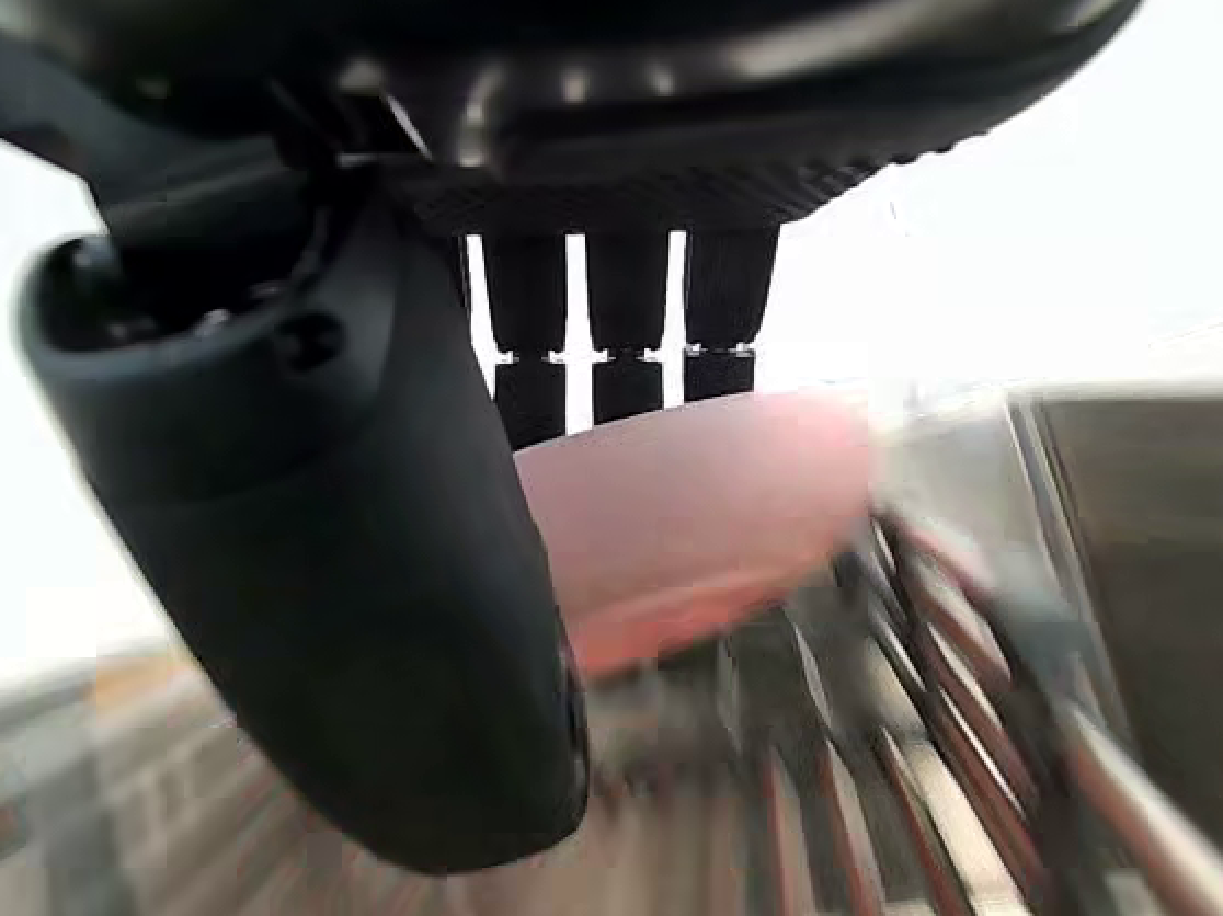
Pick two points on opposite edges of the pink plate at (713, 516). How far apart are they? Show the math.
Physical size ≈ 3.2 cm
Edges: (681, 410), (744, 615)
Size in the image = sqrt((744 - 681)^2 + (615 - 410)^2) = 214 px
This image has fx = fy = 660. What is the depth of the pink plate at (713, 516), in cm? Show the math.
Distance = focal length * physical size / size in the image = 660 * 3.2 / 214 = 9.9 cm
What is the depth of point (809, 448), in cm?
10.0
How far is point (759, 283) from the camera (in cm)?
12.2
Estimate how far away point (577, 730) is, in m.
0.08
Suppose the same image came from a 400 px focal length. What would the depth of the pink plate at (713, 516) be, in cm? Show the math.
Distance = focal length * physical size / size in the image = 400 * 3.2 / 214 = 6.0 cm
